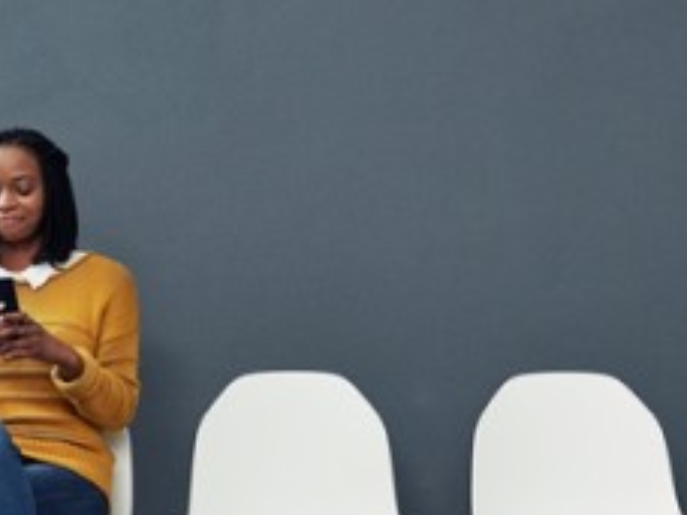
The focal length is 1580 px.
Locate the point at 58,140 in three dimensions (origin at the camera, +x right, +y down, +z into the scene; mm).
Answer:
(-654, -270, 3626)

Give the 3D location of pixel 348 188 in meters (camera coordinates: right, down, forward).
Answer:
(0.01, -0.16, 3.62)

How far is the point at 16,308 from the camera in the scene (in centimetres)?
289

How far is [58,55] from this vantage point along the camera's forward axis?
365 cm

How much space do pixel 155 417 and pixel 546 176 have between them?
3.43ft

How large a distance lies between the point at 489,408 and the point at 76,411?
0.88 m

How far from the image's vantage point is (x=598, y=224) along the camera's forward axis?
362 centimetres

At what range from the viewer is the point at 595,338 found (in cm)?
359

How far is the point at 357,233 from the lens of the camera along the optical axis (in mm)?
3606

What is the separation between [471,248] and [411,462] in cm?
50

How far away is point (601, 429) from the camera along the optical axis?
3376 mm

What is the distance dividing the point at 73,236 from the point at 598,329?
119cm

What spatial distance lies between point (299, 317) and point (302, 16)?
2.28 feet

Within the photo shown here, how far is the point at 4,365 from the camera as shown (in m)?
3.09

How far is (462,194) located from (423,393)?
1.52ft

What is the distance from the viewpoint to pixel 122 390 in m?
3.12

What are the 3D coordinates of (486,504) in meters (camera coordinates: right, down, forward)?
(0.30, 0.52, 3.30)

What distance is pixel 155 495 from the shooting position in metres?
3.54
